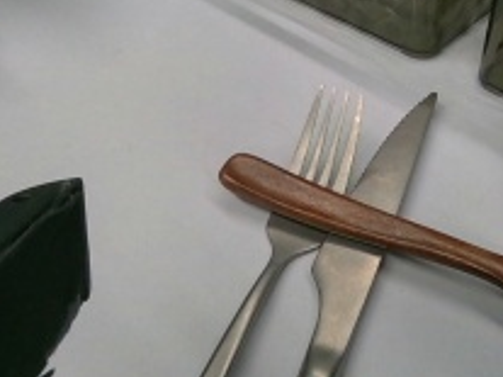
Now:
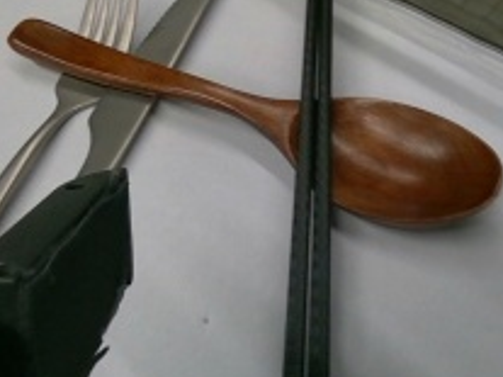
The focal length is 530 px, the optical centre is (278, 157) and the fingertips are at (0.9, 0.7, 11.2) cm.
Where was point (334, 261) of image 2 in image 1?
out of view
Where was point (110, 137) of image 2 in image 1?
[341, 294]
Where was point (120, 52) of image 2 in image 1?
[343, 196]
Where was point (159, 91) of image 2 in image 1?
[394, 244]
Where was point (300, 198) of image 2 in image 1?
out of view
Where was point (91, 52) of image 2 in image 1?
[311, 194]
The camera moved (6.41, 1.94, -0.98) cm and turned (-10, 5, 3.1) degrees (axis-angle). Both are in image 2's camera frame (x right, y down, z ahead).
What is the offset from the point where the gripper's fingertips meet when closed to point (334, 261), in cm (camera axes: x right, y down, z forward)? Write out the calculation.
Same point in image 1: out of view, so can't triangulate
Estimated depth ≈ 15.5 cm
Right of the camera = (x − centre x) × depth ÷ focal length = (334 − 278) × 15.5 ÷ 530 = 1.6 cm
Down from the camera = (y − centre y) × depth ÷ focal length = (261 − 157) × 15.5 ÷ 530 = 3.0 cm
From the fingertips = (right, down, depth) − fingertips = (1.6, 3.0, 15.5) − (0.9, 0.7, 11.2) = (0.7, 2.3, 4.3) cm
Between the fingers? no
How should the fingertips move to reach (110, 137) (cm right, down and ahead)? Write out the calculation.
Same point in image 1: (341, 294)
Lens distortion: small
Without the rotation = (341, 294) rotated by (10, -5, -3.1) degrees = (298, 196)
Shift in x = 298 − 110 = 188 px
Pixels from centre = 298 − 278 = 20 px
Depth = (focal length × move right − pixels from centre × move ahead) ÷ shift = (530 × 6.41 − 20 × (-0.98)) ÷ 188 = (3397.3 − (-19.6)) ÷ 188 = 3416.9 ÷ 188 = 18.2 cm
Right of the camera = (x − centre x) × depth ÷ focal length = (110 − 278) × 18.2 ÷ 530 = -5.8 cm
Down from the camera = (y − centre y) × depth ÷ focal length = (137 − 157) × 18.2 ÷ 530 = -0.7 cm
From the fingertips = (right, down, depth) − fingertips = (-5.8, -0.7, 18.2) − (0.9, 0.7, 11.2) = (-6.7, -1.4, 7.0) cm
Between the fingers? no
